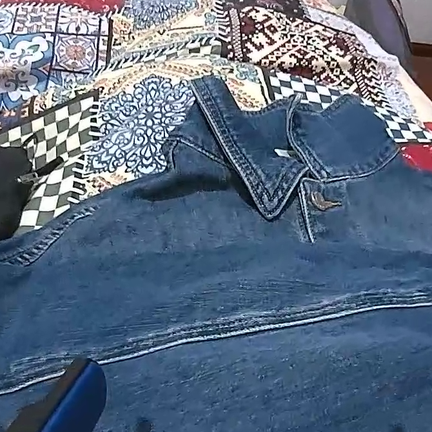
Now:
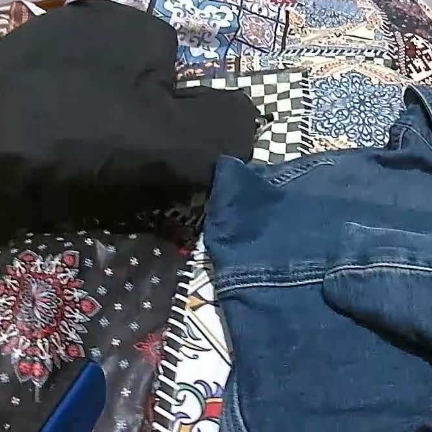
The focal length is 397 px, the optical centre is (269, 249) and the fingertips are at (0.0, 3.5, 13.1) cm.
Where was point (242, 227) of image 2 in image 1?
out of view
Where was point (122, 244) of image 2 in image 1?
out of view
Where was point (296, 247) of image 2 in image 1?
[28, 341]
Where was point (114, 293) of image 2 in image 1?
out of view
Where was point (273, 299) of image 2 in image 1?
[4, 407]
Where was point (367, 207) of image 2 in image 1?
[125, 264]
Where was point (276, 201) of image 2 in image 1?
[19, 283]
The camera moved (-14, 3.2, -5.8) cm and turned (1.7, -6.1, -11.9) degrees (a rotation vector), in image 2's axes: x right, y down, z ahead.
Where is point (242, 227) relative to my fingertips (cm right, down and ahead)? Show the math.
Match in image 1: out of view, so can't triangulate
Depth ~ 26.1 cm
Right of the camera = (x - centre x) * depth / focal length = (242 - 269) * 26.1 / 397 = -1.8 cm
Down from the camera = (y - centre y) * depth / focal length = (227 - 249) * 26.1 / 397 = -1.4 cm
From the fingertips = (right, down, depth) - fingertips = (-1.8, -1.4, 26.1) - (0.0, 3.5, 13.1) = (-1.8, -4.9, 13.0) cm
Is that point where the fingertips would close? no
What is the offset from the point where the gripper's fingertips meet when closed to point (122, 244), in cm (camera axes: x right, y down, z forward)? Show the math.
Match in image 1: out of view, so can't triangulate
Depth ~ 29.4 cm
Right of the camera ~ -11.4 cm
Down from the camera ~ -0.4 cm
From the fingertips = (right, down, depth) - fingertips = (-11.4, -0.4, 29.4) - (0.0, 3.5, 13.1) = (-11.4, -3.9, 16.3) cm
Is that point where the fingertips would close? no
